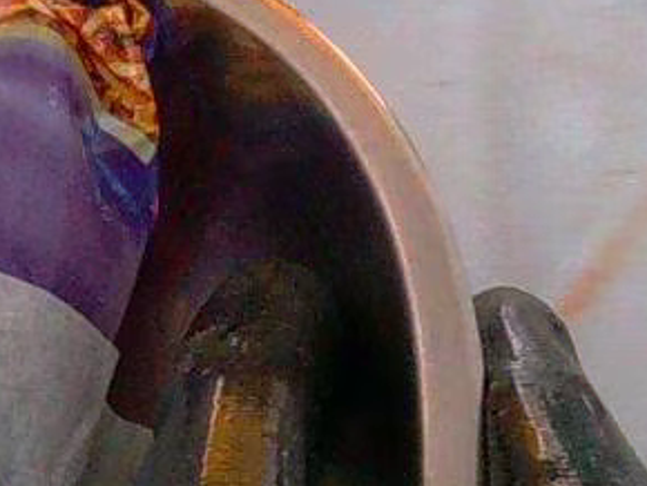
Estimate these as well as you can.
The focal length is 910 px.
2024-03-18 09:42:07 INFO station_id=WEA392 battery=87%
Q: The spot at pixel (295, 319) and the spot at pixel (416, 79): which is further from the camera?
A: spot at pixel (416, 79)
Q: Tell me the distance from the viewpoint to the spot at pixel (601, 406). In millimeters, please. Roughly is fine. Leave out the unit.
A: 78
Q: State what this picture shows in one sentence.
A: Two dark gripper fingers are on either side of the pale rim of a dark, curved container, with a purple packet at the left.
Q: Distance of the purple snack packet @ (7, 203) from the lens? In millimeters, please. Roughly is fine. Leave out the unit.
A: 88
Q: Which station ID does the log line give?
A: The station ID is WEA392.
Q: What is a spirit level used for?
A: A spirit level is used to check whether a surface is perfectly horizontal or vertical.
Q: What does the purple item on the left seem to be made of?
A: It seems to be made of smooth, flexible plastic packaging.
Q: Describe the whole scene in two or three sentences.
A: A rounded container with a pale rim and a dark interior fills the middle of the view, with a dark, rounded gripper finger on each side of its wall. At the left is a purple packet with an orange food-like picture, above a plain grey shape. The background on the right is a light grey surface with a faint orange-brown streak.
